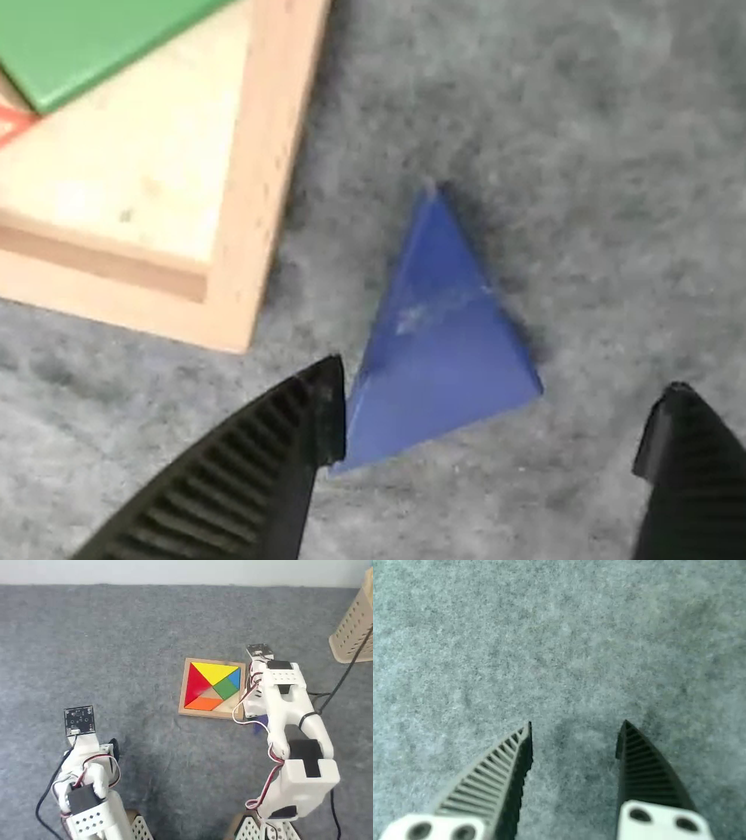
depth check: the spot at (690,148) vs the spot at (274,357), which is farther
Options: the spot at (274,357) | the spot at (690,148)
Answer: the spot at (274,357)
depth from camera for the dark blue wooden triangle at (438,340)
Options: 133 millimetres | 35 millimetres | 68 millimetres | 259 millimetres
Answer: 133 millimetres
Give the depth of the spot at (351,482) relative to the camera.
Options: 427 millimetres | 156 millimetres | 95 millimetres | 258 millimetres
Answer: 156 millimetres
Could you check if the spot at (566,325) is closer to the camera than 300 millimetres?
Options: Yes | No
Answer: Yes
For this image, determine the depth of the spot at (55,319).
Options: 39 millimetres | 73 millimetres | 139 millimetres
Answer: 139 millimetres
